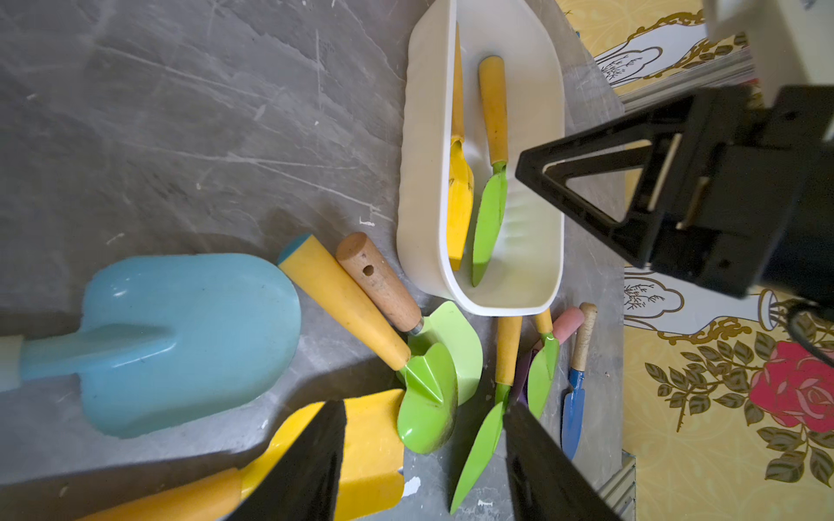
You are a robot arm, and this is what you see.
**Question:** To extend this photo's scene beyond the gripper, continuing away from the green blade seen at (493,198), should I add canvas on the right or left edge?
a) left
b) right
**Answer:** a

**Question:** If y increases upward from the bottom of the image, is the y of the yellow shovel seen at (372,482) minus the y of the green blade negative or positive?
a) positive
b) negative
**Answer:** b

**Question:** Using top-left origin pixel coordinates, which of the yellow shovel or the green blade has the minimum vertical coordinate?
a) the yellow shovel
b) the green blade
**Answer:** b

